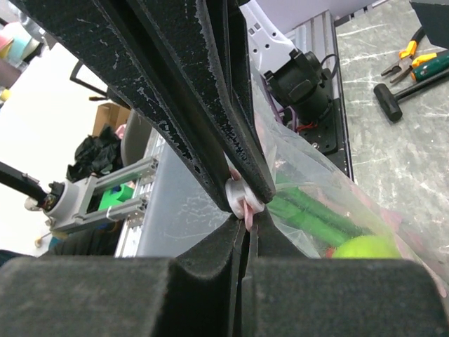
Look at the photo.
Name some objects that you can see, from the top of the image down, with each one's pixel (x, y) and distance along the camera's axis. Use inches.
- yellow pliers: [403, 67]; 19.8 in
- cardboard box: [112, 114]; 103.5 in
- black plastic bag: [99, 156]; 94.8 in

